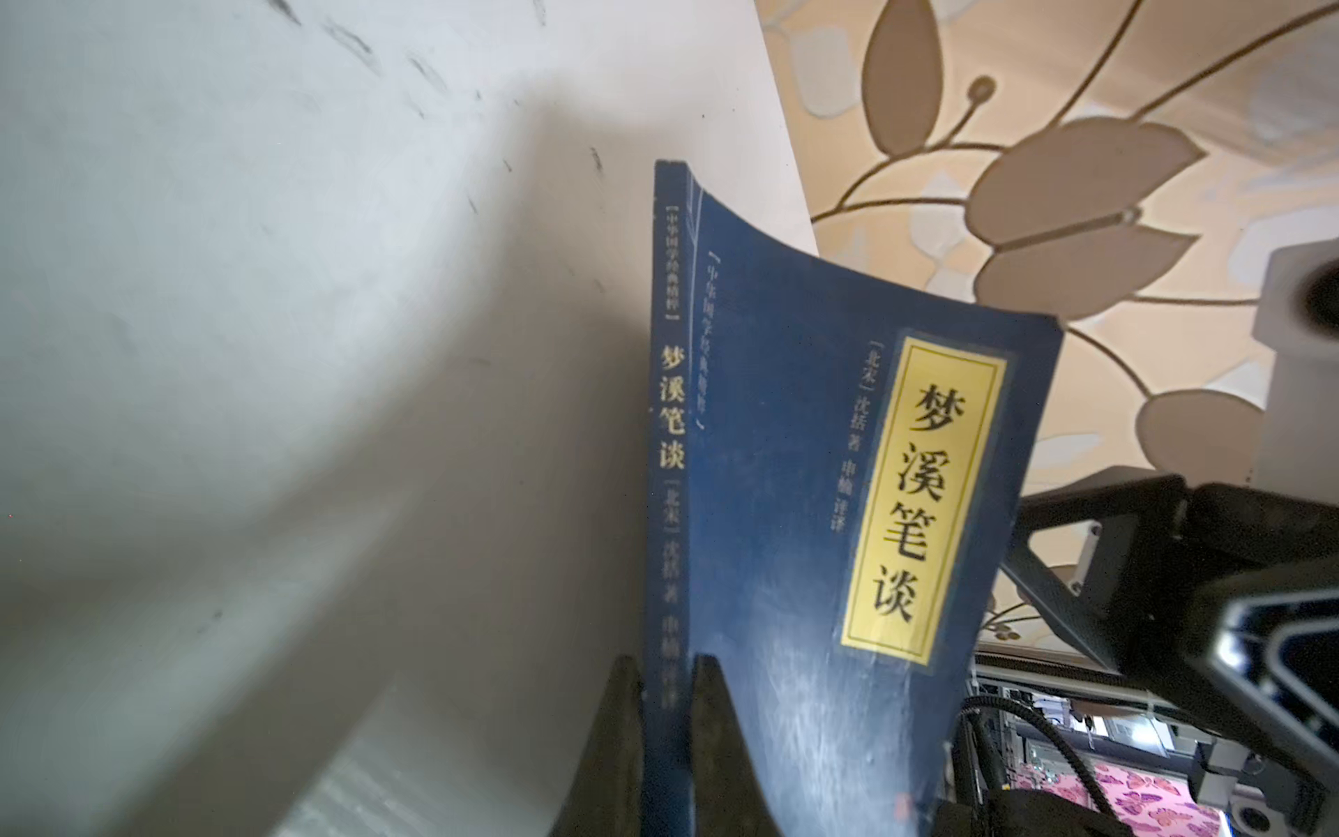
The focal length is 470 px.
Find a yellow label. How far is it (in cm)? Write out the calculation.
Position in the image: (946, 385)
Edge pixels: (881, 652), (955, 349)
Size in the image = sqrt((955 - 881)^2 + (652 - 349)^2) = 312 px
Physical size: about 9.4 cm
Depth = focal length * physical size / size in the image = 470 * 9.4 / 312 = 14.2 cm
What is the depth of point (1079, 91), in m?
0.325
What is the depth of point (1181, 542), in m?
0.174
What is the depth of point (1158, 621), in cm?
17.4
